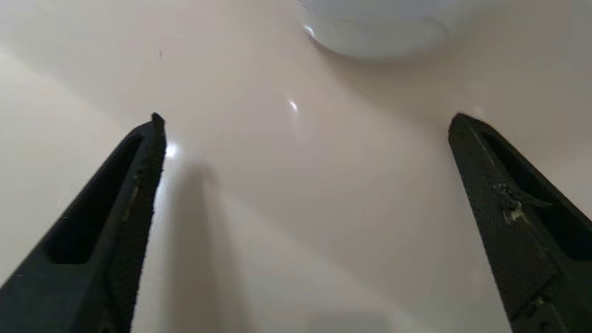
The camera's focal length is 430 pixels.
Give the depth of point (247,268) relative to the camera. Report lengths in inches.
roughly 5.0 inches
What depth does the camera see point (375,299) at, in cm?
roughly 12.1 centimeters
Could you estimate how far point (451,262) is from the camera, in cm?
roughly 12.3 centimeters
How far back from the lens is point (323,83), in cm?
roughly 15.1 centimeters
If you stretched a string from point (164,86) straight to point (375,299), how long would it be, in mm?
roughly 103 millimeters
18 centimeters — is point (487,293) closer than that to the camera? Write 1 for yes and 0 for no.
1
